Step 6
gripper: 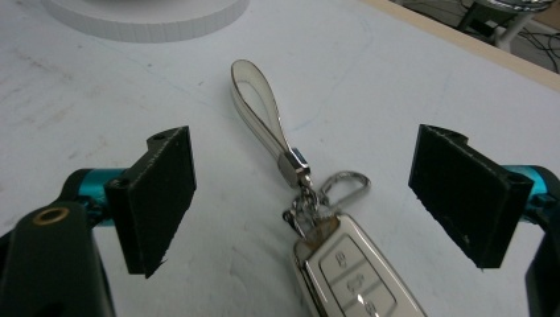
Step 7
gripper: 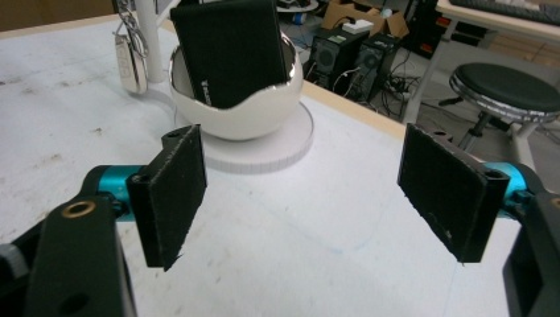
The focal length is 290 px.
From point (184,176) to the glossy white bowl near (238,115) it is 6.7 in.
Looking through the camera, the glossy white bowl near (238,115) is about 10.0 in away.
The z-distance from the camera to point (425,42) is 98.3 in.
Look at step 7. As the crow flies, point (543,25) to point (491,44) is 15.2 in.
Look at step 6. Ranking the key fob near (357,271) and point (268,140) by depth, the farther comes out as point (268,140).
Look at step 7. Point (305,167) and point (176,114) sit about 6.4 in from each other.
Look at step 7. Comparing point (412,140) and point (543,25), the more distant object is point (543,25).
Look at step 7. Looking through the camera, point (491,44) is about 57.3 in away.
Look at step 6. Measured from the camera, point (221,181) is 6.0 in away.
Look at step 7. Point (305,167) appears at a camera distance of 12.3 in.
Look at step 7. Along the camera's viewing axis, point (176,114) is 13.2 in out.
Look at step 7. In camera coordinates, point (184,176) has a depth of 3.5 in.
